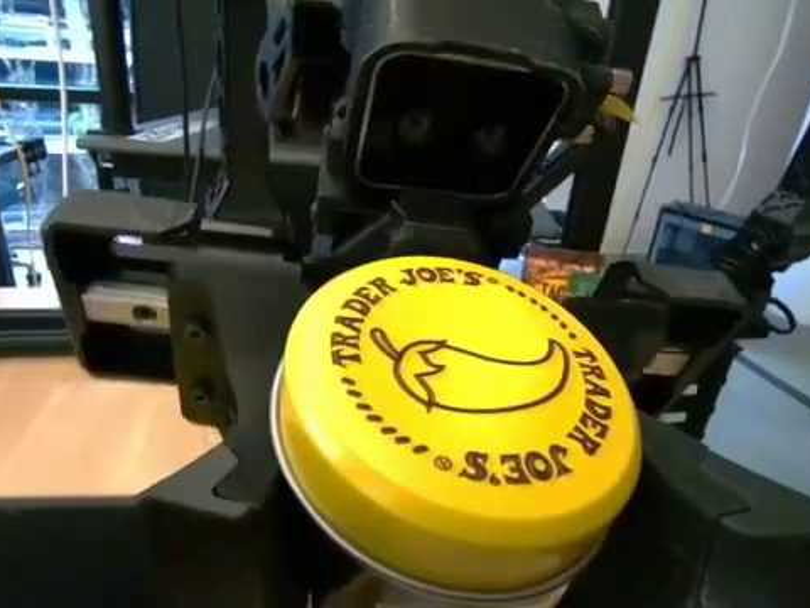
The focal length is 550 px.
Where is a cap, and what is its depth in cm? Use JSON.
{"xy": [458, 433], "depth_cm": 6.5}
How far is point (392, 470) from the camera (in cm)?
6.0
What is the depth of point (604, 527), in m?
0.063
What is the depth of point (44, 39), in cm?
275.5
